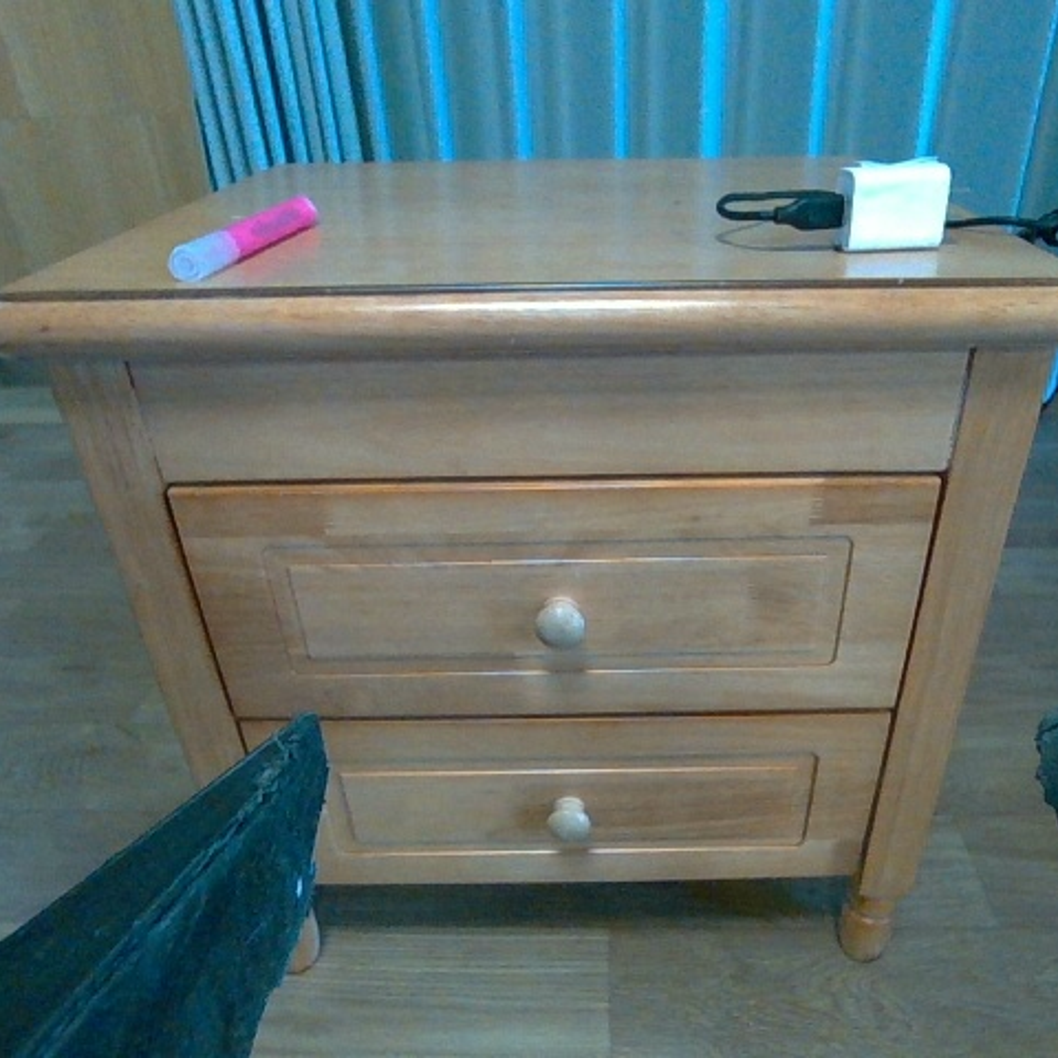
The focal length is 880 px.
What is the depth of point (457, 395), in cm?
39.0
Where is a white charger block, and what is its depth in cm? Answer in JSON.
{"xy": [898, 203], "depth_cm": 40.6}
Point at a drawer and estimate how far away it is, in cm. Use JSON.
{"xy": [746, 594], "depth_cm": 44.8}
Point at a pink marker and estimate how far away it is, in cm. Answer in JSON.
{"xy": [197, 258], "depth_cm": 37.2}
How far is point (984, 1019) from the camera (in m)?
0.605
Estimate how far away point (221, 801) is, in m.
0.083
